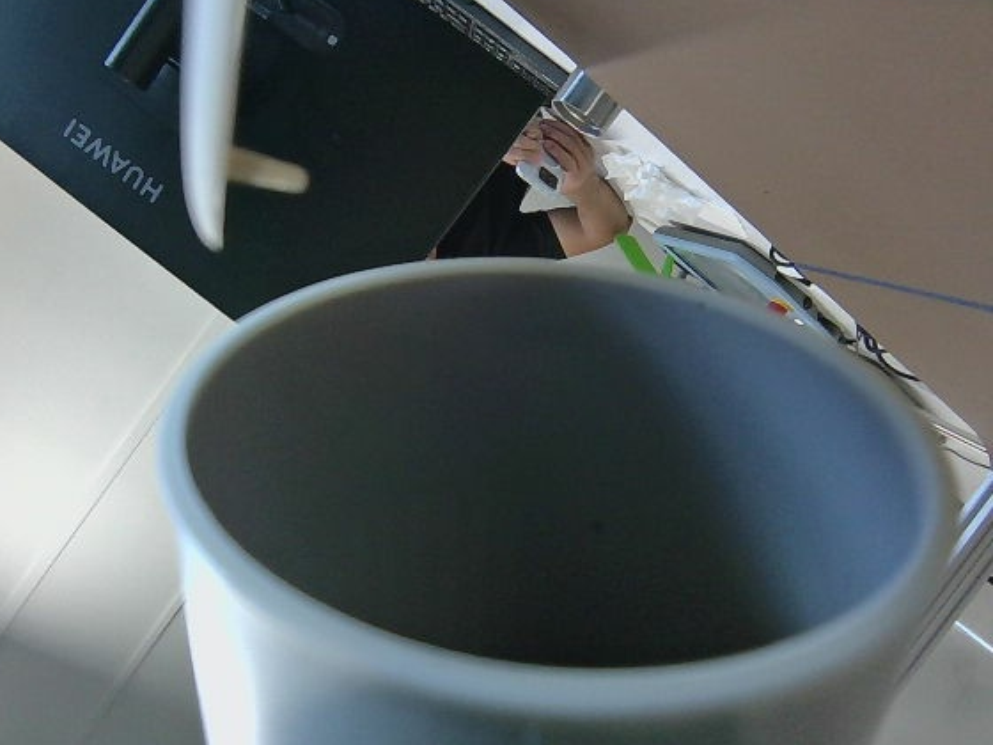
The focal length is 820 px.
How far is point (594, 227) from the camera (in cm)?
143.1
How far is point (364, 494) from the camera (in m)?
0.137
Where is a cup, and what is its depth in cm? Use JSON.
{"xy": [499, 502], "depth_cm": 14.7}
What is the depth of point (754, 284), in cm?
122.4
